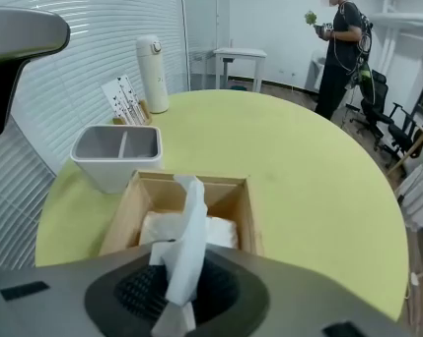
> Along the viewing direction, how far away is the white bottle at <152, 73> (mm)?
308 millimeters
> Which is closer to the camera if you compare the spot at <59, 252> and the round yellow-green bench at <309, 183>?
The spot at <59, 252>
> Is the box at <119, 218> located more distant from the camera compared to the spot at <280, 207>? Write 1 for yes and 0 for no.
0
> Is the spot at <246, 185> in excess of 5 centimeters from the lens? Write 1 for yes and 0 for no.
1
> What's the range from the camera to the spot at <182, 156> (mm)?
275 millimeters
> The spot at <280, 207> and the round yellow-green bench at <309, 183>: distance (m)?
0.086 meters
